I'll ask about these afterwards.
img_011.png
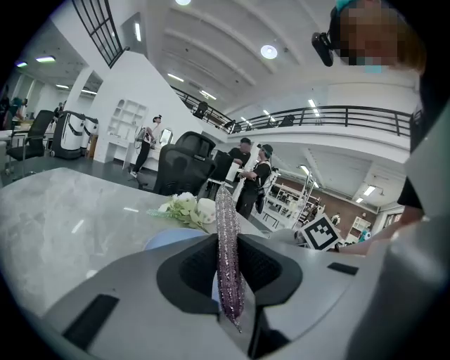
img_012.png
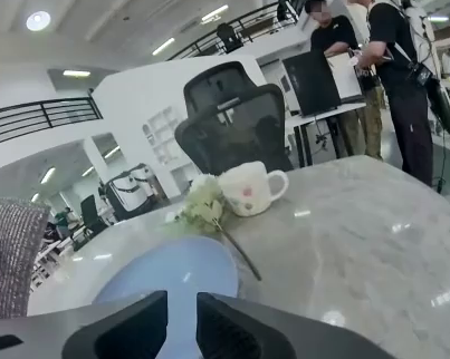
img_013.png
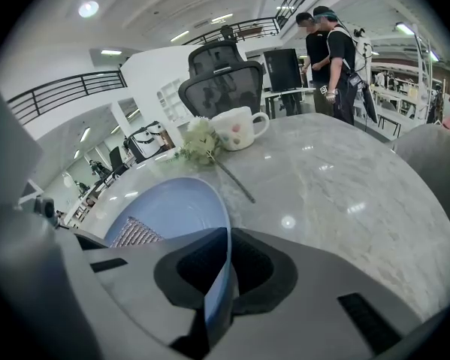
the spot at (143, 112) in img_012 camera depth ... 3.49 meters
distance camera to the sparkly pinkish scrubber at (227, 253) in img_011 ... 0.09 meters
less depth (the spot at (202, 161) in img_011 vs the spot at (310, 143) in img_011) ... the spot at (202, 161) in img_011
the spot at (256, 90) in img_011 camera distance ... 3.84 meters
